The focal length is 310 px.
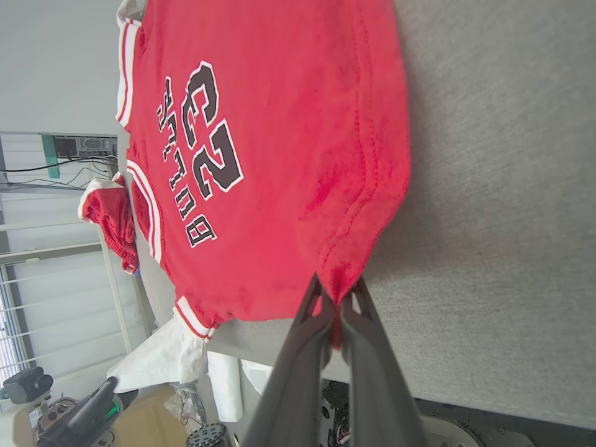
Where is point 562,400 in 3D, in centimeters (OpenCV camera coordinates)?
(9.9, 6.7, 10.2)

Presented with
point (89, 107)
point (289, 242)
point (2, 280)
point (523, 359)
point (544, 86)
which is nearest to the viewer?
point (544, 86)

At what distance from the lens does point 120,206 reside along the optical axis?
0.58m

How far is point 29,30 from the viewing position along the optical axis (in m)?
0.68

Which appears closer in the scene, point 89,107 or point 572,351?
point 572,351

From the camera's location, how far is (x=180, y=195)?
1.012ft

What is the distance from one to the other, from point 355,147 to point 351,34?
0.05 metres

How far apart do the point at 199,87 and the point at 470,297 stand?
0.729 ft

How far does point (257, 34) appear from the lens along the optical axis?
0.541 ft

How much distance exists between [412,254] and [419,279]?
12mm

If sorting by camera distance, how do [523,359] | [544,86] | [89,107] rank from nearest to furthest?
[544,86], [523,359], [89,107]

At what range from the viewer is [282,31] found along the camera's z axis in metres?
0.15

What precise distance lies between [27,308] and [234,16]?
270.5cm

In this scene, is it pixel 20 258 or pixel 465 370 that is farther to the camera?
pixel 20 258

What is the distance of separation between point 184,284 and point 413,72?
12.51 inches

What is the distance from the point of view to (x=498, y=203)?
0.10 metres

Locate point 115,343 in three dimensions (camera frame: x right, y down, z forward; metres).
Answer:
(-1.311, 0.866, 2.344)

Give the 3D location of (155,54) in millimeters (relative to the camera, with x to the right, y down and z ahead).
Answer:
(-126, -151, 284)

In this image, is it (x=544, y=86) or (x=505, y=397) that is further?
(x=505, y=397)

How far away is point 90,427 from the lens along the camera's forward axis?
36.8 cm

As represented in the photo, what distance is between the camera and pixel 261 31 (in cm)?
16.2

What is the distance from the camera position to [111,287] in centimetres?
237.7

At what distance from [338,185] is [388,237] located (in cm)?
3.8
